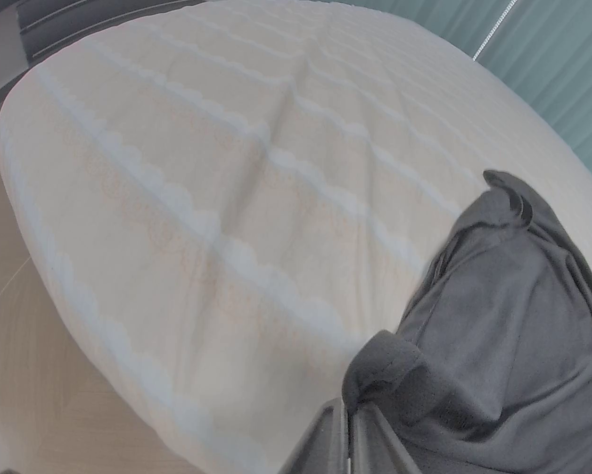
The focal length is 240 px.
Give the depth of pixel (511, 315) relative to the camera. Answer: About 12.2 cm
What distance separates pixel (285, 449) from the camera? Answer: About 8.7 cm
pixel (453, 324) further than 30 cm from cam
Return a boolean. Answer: False
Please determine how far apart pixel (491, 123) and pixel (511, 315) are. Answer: About 40.6 cm
